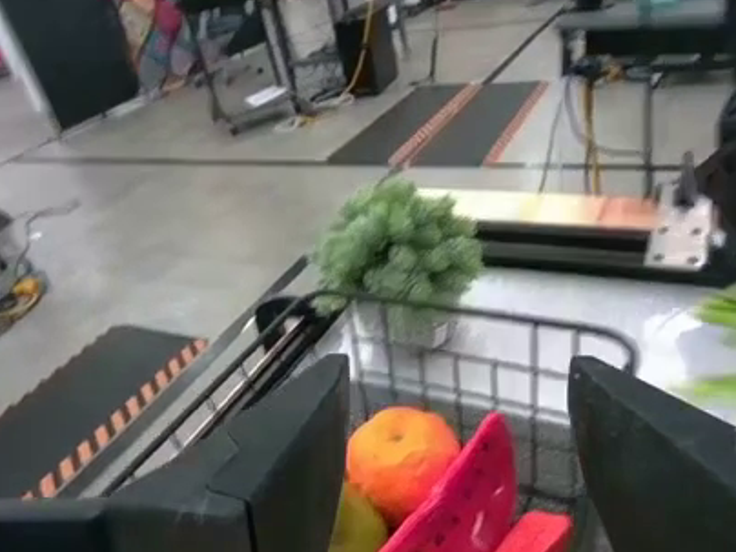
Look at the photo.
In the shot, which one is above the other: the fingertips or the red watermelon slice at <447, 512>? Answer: The fingertips
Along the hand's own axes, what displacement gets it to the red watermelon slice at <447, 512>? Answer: Right 0.4 inches; down 6.8 inches; forward 6.2 inches
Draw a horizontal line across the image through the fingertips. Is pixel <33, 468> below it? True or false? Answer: True
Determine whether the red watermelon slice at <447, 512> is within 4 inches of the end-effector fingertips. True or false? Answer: False
